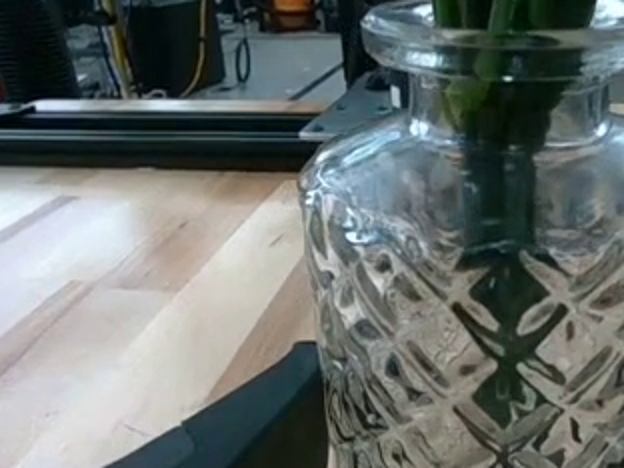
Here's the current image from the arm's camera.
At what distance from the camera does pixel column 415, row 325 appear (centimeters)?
The camera is 7.4 centimeters from pixel column 415, row 325.

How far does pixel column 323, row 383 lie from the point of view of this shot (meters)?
Maybe 0.094 meters.

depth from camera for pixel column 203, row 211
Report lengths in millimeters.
Maybe 384 millimeters.

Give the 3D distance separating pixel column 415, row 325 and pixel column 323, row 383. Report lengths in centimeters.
Around 2.5 centimeters, point to point.

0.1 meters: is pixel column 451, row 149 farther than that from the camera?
No

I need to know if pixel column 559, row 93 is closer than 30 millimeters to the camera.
No

